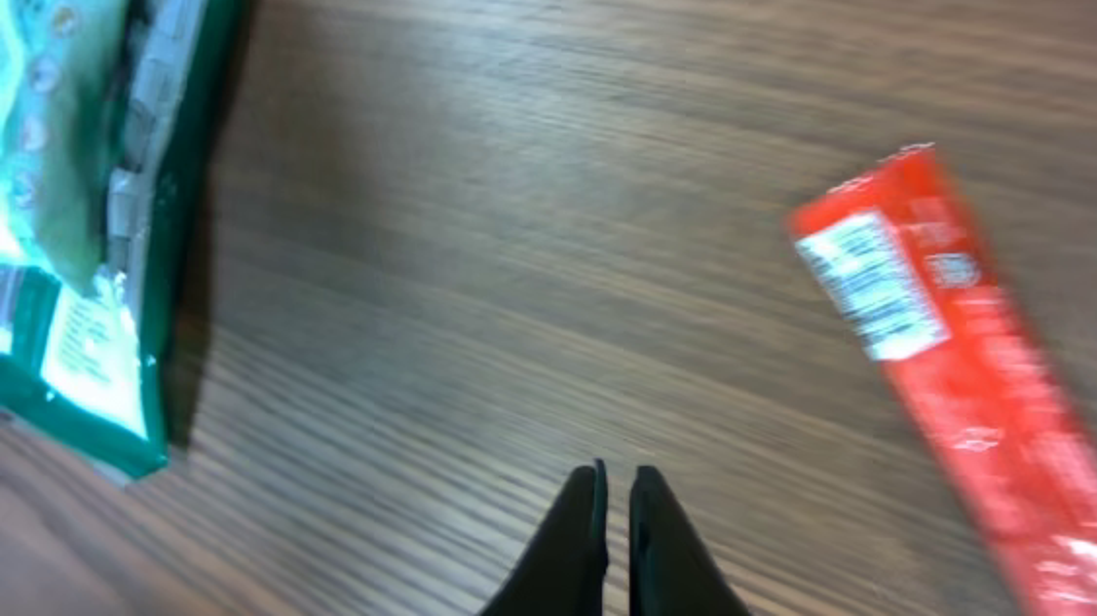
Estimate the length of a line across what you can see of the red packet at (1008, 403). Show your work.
True span ≈ 2.9 cm
Edges: (933, 446), (1053, 378)
Apparent span = √((1053 − 933)² + (446 − 378)²) = 138 px
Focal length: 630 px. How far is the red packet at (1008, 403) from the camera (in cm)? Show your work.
Distance = focal length × true span / apparent span = 630 × 2.9 / 138 = 13.2 cm
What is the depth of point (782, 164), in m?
0.154
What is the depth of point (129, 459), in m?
0.243
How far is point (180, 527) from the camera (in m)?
0.256
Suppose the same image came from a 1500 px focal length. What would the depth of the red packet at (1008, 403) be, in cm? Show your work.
Distance = focal length × true span / apparent span = 1500 × 2.9 / 138 = 31.5 cm
